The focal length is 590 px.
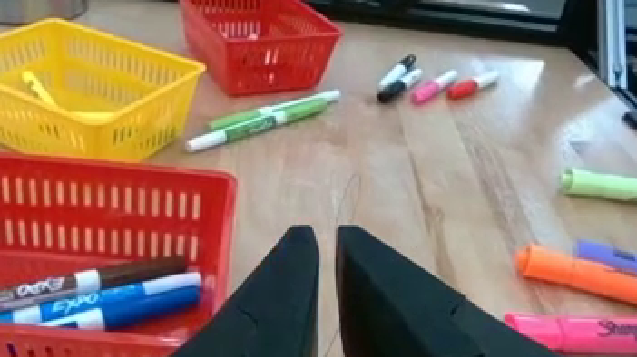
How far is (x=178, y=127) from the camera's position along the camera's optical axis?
0.419 meters

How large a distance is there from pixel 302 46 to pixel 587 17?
0.395 metres

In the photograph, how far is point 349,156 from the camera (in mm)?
447

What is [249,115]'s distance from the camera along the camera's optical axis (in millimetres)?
455

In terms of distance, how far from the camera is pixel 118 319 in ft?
0.877

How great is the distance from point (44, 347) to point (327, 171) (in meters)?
0.253

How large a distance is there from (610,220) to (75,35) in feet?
1.364

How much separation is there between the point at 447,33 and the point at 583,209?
36.0 centimetres

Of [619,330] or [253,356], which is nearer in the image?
[253,356]

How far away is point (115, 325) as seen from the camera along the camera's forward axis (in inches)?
10.54

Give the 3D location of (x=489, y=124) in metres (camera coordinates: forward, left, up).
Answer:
(0.526, -0.147, 0.048)

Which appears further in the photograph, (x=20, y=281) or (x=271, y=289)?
(x=20, y=281)

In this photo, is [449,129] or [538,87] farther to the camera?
[538,87]

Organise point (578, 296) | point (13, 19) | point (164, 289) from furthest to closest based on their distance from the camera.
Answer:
point (13, 19) → point (578, 296) → point (164, 289)

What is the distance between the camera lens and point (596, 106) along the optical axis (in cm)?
59.6

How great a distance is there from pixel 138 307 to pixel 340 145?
0.228 m

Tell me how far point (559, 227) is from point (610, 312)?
0.252 ft

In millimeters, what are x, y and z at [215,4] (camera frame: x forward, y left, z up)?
(583, 106, 178)

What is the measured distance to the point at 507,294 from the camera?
342 mm

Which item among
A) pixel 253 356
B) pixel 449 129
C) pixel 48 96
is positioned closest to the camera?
pixel 253 356

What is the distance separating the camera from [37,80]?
437 millimetres

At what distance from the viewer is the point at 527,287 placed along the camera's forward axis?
34.9 cm

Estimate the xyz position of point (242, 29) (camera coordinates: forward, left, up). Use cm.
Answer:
(60.4, 8.1, 15.6)
